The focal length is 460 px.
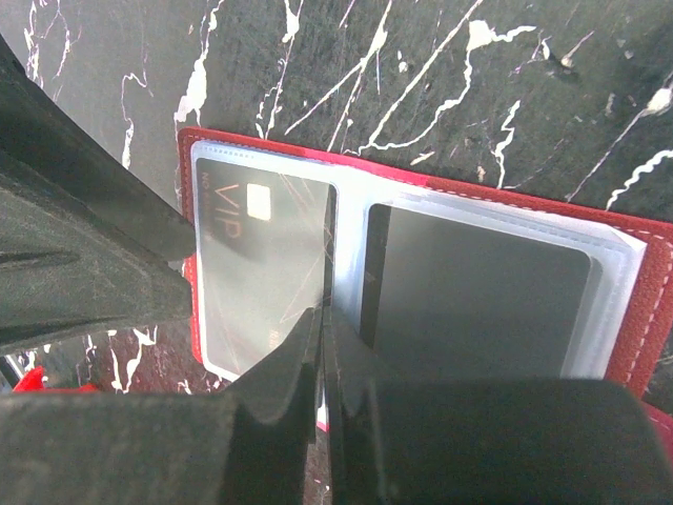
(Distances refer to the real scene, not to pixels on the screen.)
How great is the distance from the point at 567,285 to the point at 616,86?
0.04 metres

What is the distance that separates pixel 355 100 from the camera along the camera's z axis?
0.423 ft

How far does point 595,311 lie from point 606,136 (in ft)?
0.12

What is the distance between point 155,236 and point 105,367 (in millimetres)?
171

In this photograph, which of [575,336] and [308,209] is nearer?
[575,336]

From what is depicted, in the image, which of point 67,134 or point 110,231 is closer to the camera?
point 110,231

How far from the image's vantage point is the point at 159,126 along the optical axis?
7.36 inches

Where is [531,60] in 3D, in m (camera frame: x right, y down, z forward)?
(0.043, -0.042, 0.100)

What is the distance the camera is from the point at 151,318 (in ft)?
0.44

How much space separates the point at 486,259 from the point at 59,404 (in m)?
0.09

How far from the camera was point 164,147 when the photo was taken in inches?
7.41

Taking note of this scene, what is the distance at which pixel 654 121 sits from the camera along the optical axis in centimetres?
9.0

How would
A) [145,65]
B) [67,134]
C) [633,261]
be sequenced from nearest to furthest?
1. [633,261]
2. [67,134]
3. [145,65]

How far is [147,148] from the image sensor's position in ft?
0.64

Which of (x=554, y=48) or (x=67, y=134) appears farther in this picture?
(x=67, y=134)

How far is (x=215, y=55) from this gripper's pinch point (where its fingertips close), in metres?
0.10

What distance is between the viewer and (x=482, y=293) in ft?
0.36

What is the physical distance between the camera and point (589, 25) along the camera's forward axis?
0.09 m

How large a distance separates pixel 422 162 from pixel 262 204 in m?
0.05

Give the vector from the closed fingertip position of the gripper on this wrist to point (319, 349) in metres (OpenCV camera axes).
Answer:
(0.001, 0.002, -0.041)

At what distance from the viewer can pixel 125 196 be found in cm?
15.7

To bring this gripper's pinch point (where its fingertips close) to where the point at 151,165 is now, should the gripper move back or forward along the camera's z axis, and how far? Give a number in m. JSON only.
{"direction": "forward", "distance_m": 0.049}

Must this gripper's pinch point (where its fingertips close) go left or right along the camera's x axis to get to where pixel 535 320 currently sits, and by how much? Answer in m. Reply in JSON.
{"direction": "right", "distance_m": 0.050}

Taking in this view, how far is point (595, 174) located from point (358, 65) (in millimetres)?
66

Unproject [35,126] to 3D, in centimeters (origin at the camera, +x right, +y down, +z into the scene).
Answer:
(-9.5, -3.9, 14.0)

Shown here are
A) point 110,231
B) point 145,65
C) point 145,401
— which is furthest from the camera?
point 145,65

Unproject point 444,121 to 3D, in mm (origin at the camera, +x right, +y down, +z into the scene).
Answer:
(27, -33, 115)
